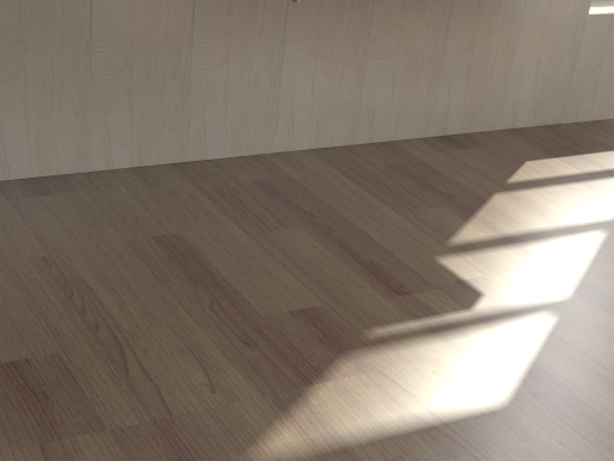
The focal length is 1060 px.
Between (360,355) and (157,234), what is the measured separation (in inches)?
28.1

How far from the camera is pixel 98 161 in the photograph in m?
3.06

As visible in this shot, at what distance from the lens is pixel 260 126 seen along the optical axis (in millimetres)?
3293

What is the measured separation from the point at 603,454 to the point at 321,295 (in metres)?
0.76

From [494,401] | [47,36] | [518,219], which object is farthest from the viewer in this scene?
[518,219]

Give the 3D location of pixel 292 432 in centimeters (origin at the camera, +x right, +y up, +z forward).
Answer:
(-3, -38, 201)

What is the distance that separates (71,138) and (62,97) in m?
0.12

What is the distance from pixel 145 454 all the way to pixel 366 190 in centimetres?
145

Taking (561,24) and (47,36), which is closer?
(47,36)

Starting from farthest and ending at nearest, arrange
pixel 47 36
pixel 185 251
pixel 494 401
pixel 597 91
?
pixel 597 91
pixel 47 36
pixel 185 251
pixel 494 401

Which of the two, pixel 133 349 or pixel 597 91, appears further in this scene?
pixel 597 91

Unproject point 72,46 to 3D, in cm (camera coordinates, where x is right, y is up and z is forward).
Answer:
(-63, 50, 288)

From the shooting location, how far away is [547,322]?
253 centimetres

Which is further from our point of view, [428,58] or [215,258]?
[428,58]

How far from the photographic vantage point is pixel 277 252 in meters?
2.71

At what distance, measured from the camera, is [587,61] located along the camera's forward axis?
3.88 meters

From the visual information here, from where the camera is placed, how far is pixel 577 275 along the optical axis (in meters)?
2.79

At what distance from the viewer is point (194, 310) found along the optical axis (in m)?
2.39

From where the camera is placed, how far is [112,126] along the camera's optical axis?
9.96ft

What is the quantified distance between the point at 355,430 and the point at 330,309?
48cm

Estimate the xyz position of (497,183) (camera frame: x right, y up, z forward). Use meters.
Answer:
(0.59, 0.14, 3.33)

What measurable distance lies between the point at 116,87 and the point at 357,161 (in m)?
0.81

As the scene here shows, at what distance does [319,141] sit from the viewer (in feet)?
11.2
